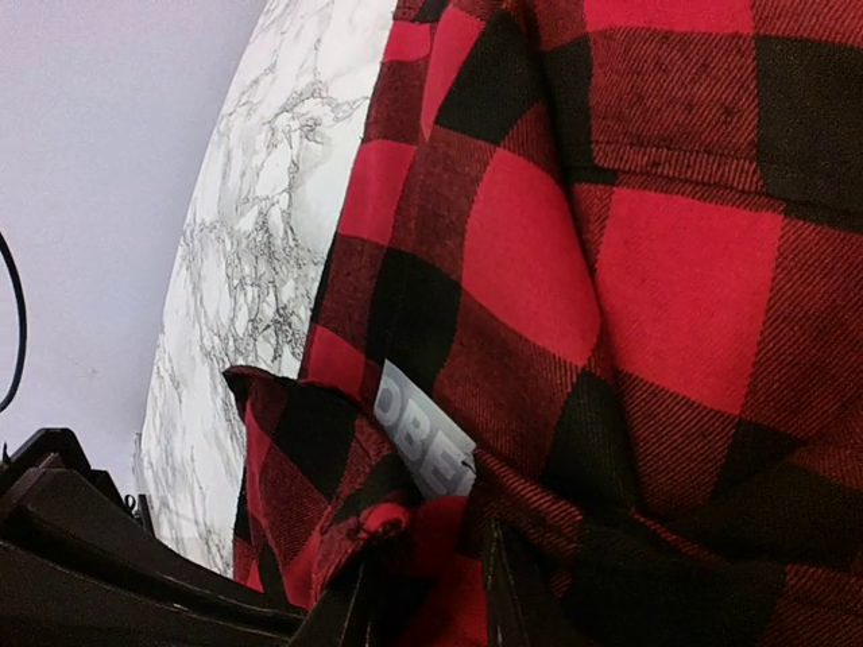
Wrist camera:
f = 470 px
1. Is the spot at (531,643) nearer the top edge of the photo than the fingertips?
No.
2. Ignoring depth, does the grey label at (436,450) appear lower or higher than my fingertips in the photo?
The grey label at (436,450) is higher in the photo.
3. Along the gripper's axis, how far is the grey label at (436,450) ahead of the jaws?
1.1 inches ahead.
